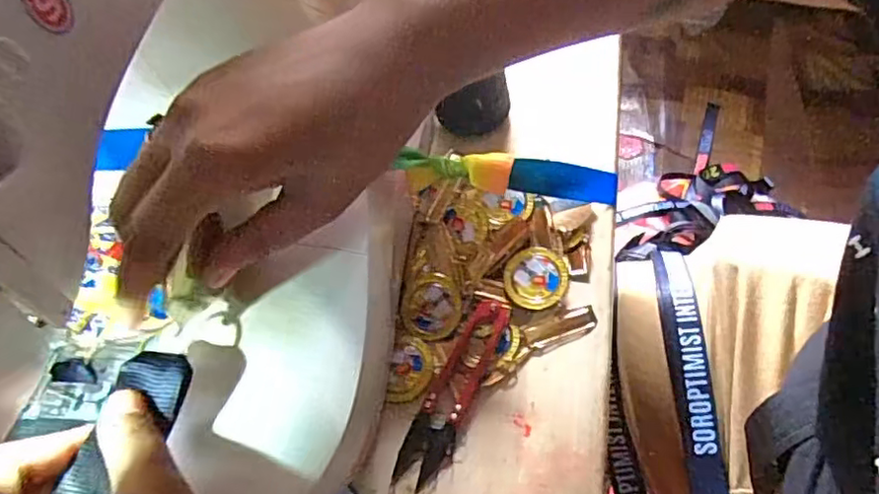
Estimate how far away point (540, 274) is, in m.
0.368
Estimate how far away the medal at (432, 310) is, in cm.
36.4
